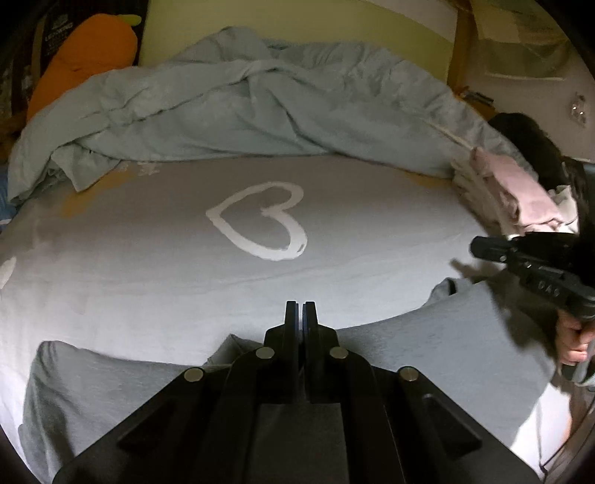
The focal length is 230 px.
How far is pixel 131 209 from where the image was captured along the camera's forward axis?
22.9cm

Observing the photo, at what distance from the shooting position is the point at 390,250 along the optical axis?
226 mm

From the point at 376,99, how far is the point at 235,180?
0.481 m

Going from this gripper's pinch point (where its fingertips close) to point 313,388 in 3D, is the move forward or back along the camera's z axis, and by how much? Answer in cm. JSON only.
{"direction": "back", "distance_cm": 6.3}

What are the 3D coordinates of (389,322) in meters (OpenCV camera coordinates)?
(0.068, 0.054, 0.152)

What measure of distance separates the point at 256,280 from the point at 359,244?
0.365ft

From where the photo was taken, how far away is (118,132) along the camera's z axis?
0.297 metres

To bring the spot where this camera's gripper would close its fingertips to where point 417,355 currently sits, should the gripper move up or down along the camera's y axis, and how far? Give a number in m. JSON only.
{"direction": "down", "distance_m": 0.041}

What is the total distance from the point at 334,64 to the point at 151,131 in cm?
54.4

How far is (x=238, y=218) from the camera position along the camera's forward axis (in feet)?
0.790

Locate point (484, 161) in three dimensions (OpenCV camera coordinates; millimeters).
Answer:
(306, -141, 258)

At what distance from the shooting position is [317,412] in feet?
0.320

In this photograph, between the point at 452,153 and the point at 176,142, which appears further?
the point at 452,153

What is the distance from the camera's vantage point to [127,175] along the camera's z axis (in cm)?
29.0

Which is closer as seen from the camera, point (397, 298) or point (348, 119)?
point (397, 298)

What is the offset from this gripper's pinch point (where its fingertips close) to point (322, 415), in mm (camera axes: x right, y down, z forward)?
(14, 53, -34)

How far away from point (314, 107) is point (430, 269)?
1.056ft

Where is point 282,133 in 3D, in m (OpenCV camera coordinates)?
(-0.024, -0.194, 0.354)

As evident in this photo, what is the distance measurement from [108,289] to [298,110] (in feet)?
1.251

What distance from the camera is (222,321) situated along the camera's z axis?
5.89 inches

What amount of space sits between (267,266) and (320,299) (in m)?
0.055

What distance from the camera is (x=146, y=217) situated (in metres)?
0.222

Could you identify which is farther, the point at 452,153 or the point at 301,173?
the point at 452,153

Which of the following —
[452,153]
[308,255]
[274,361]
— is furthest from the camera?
[452,153]

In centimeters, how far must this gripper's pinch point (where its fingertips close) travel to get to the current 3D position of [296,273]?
6.3

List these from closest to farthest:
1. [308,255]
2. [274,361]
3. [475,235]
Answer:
[274,361] < [308,255] < [475,235]

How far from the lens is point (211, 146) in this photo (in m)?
0.344
